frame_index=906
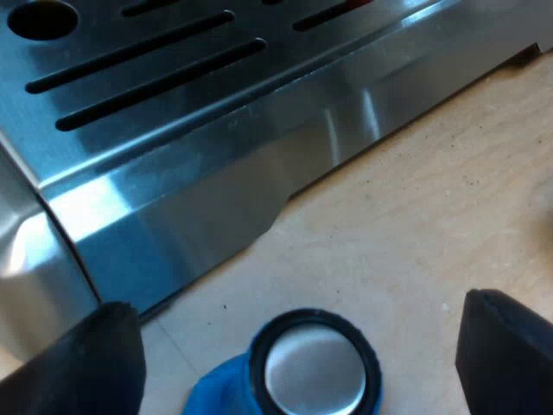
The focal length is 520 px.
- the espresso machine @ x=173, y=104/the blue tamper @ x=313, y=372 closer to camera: The blue tamper
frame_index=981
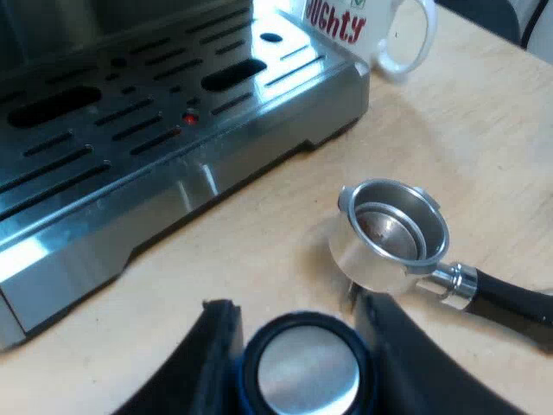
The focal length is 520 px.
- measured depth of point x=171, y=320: 29.2 cm
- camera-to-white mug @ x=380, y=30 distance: 46.0 cm
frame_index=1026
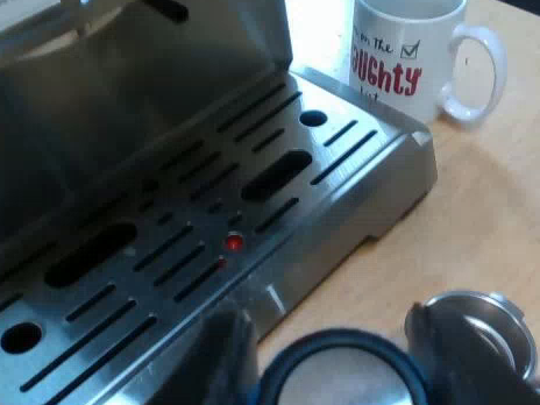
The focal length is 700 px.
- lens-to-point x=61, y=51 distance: 36.8 cm
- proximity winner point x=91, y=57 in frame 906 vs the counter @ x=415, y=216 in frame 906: Point x=91, y=57 in frame 906
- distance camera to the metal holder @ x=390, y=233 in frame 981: 30.2 cm
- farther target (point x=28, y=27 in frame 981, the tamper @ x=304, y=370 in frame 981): Point x=28, y=27 in frame 981
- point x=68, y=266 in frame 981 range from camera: 25.6 cm
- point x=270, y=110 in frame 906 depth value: 15.0 cm
